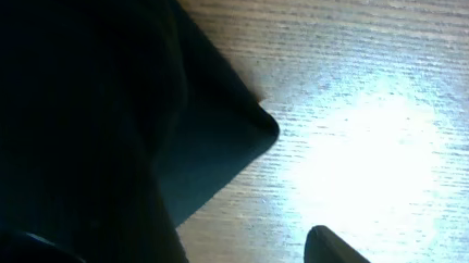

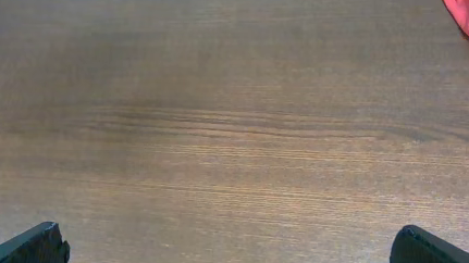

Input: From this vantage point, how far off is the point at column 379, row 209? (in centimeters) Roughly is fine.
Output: 38
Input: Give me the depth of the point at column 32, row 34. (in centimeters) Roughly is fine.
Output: 56
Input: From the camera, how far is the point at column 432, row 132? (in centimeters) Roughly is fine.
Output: 40
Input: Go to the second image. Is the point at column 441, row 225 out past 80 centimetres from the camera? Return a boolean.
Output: false
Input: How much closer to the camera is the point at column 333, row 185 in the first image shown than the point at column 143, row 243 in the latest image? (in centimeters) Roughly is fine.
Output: 24
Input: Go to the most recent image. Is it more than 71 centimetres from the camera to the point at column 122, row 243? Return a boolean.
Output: false
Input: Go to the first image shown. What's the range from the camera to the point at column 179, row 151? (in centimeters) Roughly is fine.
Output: 14
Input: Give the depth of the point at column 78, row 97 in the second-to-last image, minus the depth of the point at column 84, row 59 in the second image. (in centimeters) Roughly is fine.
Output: -40
